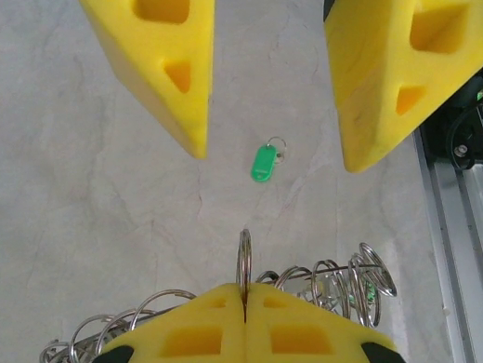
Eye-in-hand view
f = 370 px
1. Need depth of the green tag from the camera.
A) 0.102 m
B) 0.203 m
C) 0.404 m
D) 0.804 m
C
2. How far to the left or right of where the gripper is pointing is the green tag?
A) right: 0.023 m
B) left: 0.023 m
A
